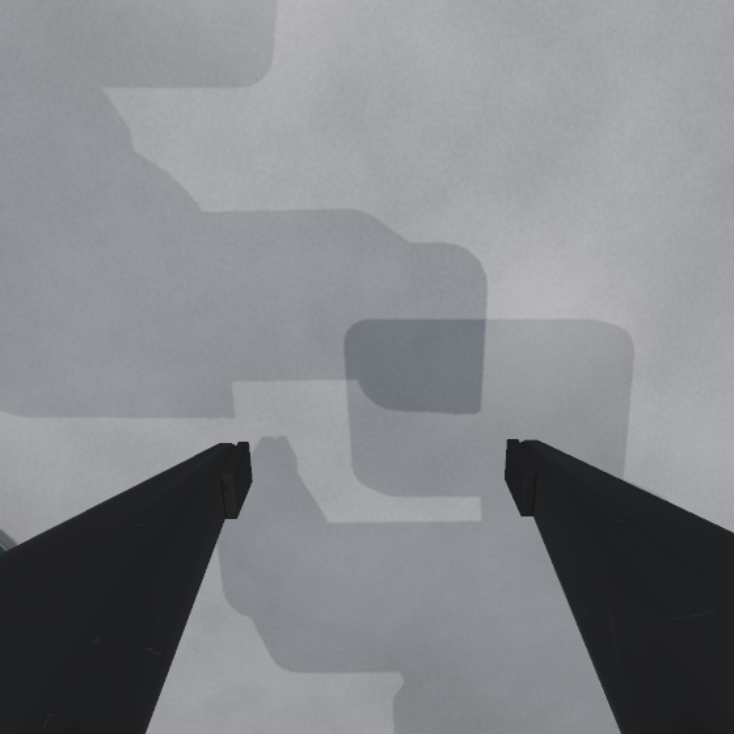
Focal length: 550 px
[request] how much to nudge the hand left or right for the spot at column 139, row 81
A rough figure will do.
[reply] 0.05 meters left
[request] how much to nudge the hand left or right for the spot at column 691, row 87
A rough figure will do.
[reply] 0.07 meters right
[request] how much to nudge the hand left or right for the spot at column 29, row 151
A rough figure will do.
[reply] 0.08 meters left
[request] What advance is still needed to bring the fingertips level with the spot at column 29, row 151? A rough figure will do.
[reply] 0.02 meters
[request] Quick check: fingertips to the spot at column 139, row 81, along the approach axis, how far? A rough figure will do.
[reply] 0.02 meters
